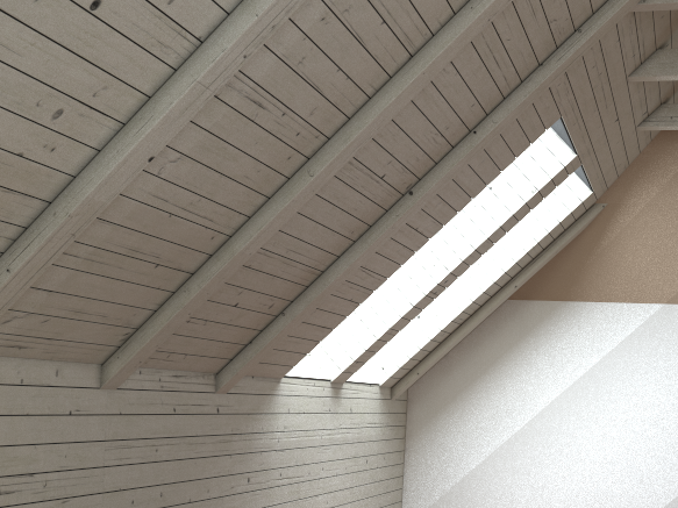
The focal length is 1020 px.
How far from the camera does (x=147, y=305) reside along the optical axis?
7.60ft

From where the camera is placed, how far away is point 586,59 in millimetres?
2987

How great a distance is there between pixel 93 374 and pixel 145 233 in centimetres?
47

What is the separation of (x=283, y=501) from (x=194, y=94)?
2.00 metres

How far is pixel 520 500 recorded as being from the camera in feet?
15.3

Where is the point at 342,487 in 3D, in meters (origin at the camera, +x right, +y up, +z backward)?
(0.01, -0.93, -4.00)

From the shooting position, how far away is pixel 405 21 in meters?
2.12

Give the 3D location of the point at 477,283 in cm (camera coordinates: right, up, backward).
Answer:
(59, -12, -438)

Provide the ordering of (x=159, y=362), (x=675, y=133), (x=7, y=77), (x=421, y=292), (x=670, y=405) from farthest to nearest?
(x=670, y=405) → (x=675, y=133) → (x=421, y=292) → (x=159, y=362) → (x=7, y=77)

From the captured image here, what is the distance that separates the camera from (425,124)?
2578mm

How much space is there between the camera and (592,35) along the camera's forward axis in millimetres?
2745

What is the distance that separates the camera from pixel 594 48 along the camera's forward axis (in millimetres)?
2959

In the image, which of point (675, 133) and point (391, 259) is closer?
point (391, 259)

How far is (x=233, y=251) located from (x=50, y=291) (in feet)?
1.50

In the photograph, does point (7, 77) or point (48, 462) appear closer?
point (7, 77)

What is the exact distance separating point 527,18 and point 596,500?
9.01 ft

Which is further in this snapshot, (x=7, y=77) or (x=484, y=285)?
(x=484, y=285)

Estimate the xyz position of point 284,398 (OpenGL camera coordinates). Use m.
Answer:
(-0.19, -0.48, -3.44)

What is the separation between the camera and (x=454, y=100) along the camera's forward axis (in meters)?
2.58

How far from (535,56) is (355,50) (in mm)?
814

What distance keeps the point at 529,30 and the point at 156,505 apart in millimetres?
1507

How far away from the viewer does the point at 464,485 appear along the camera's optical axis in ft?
15.6

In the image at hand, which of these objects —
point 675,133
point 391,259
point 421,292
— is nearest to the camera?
point 391,259
